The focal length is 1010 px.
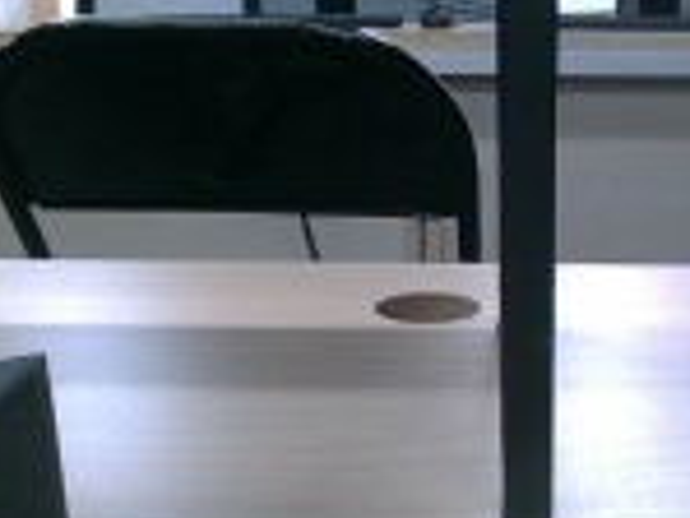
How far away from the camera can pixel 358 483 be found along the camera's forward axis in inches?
10.55

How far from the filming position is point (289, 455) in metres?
0.290

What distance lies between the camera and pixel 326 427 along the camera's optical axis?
1.022 feet

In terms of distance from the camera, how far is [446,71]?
153.0cm

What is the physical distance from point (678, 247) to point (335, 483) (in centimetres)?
135.9

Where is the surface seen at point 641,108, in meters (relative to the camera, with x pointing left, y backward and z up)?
(-0.447, -1.493, 0.225)

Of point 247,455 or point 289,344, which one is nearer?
point 247,455

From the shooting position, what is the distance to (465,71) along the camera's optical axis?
1527mm

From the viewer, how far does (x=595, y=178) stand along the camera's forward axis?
152.1 centimetres

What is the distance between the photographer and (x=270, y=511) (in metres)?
0.253

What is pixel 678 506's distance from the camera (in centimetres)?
24.6

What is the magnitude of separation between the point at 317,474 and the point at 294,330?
0.152 meters

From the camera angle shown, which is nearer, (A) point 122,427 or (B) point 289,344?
(A) point 122,427

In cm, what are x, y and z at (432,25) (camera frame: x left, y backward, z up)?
(-14.6, -164.0, 37.3)

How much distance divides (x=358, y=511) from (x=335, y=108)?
0.594m

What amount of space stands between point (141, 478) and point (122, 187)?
0.621m

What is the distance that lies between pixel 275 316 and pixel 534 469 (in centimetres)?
24.2

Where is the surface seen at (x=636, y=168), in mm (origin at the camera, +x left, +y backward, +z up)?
(-446, -1510, 137)

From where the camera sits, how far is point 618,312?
43.8 centimetres

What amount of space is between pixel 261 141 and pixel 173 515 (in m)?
0.604
